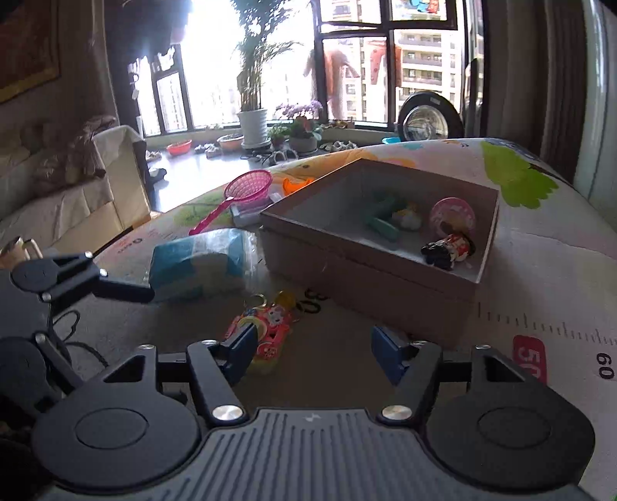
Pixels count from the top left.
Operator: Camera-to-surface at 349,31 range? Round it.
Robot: 1.97 metres.
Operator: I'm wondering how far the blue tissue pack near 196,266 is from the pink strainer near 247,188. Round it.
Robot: 0.22 metres.
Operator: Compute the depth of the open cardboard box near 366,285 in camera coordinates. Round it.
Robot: 0.22 metres.
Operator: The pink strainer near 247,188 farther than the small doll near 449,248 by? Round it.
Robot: 0.17 metres.
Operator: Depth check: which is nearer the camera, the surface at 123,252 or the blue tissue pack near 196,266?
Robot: The blue tissue pack near 196,266.
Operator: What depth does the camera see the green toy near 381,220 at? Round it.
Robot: 0.34 metres.
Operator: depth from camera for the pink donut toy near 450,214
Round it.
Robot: 0.29 metres.
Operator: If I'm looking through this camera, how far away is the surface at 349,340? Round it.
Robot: 0.22 metres.
